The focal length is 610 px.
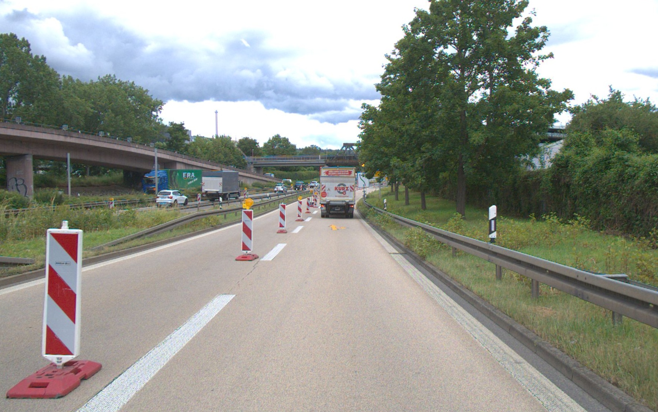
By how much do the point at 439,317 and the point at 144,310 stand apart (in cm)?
420

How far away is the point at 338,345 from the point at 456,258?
7823 mm

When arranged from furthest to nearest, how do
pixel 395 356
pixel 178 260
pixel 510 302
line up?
1. pixel 178 260
2. pixel 510 302
3. pixel 395 356

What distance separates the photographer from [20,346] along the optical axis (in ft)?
21.7

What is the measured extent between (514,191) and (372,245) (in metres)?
16.0

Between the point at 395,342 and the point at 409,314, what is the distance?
1.70 meters

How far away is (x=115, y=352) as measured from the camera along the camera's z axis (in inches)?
249

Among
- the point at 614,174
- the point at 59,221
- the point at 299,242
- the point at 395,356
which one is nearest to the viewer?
the point at 395,356

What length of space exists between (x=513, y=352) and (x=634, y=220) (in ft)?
49.2

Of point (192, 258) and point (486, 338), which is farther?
point (192, 258)

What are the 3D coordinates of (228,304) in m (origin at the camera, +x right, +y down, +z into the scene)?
(-1.54, 1.43, 9.45)

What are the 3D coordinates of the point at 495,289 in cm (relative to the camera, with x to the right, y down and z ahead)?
(263, 126, 960)

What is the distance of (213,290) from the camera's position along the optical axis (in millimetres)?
10862

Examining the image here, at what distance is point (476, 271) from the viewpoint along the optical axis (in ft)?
38.2

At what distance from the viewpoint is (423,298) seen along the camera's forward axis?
10071 mm

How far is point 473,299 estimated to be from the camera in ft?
31.8

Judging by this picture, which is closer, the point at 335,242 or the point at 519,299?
the point at 519,299

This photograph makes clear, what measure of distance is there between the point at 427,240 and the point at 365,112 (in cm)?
2923

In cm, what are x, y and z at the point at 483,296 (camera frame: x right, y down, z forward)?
(239, 134, 946)

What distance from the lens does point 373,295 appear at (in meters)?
10.4

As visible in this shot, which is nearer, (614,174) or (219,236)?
(614,174)

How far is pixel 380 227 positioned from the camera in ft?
101

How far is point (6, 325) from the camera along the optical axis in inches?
309
